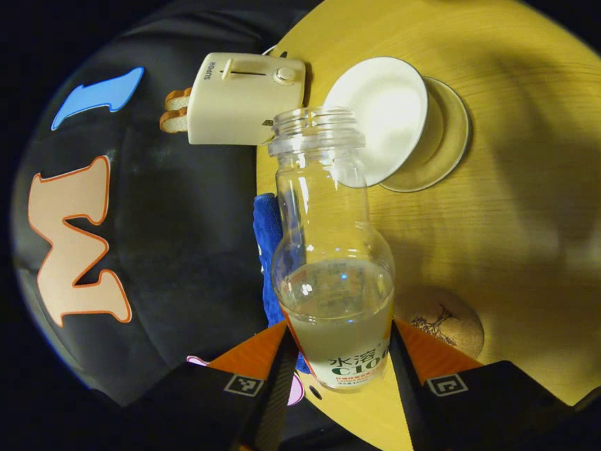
point 166,279 further than 0.5 m from cam
A: No B: Yes
=> A
Who's farther from the camera here, point 398,363 or point 374,397?
A: point 374,397 B: point 398,363
=> A
How distant is point 374,397 from point 398,363?
A: 0.11 m B: 0.71 m C: 0.39 m D: 0.21 m
=> D
Work out whether point 170,198 or point 256,384 is the more distant one.
A: point 256,384 B: point 170,198
=> B
